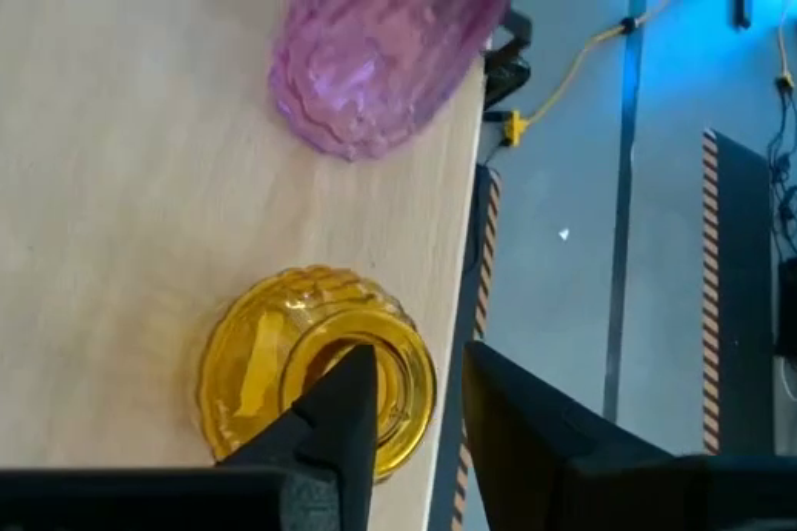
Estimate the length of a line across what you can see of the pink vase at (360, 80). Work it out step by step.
Actual span ~ 7.6 cm
Edge pixels: (270, 80), (462, 80)
Span in the image = 462 - 270 = 192 px
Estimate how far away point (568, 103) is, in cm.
173.9
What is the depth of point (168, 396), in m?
0.174
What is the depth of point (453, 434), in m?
1.356
